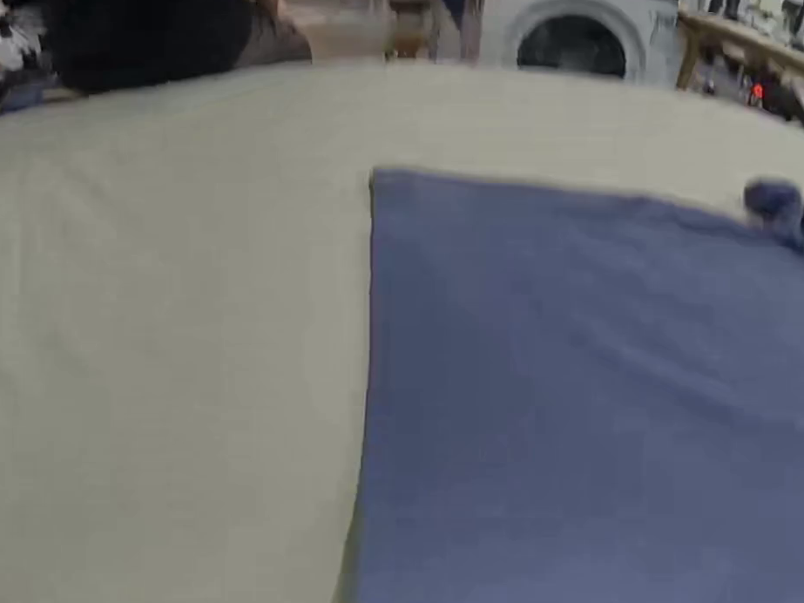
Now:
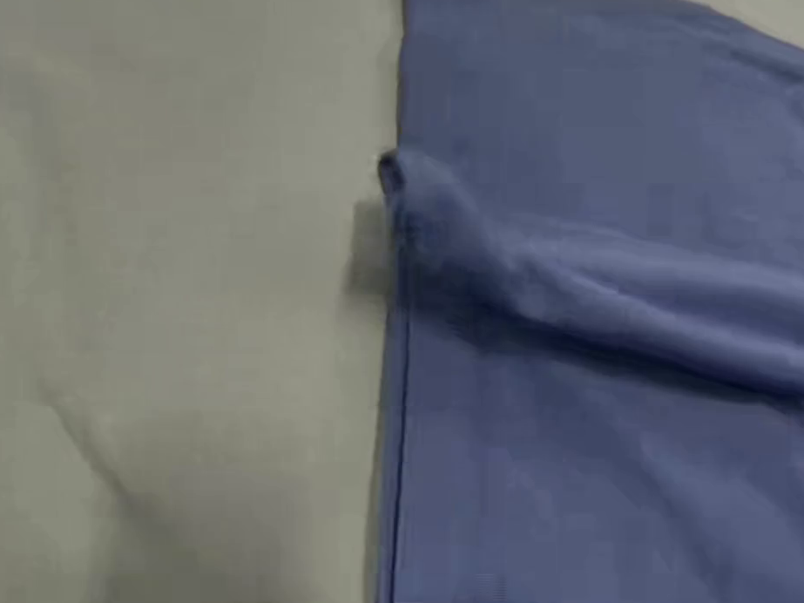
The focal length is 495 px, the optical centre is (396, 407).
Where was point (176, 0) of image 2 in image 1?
[250, 197]
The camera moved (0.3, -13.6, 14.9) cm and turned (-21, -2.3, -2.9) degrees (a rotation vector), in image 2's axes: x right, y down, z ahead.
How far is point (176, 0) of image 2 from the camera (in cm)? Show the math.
In image 1: (250, 197)
Lens distortion: too large to triangulate
Depth ≈ 17.2 cm
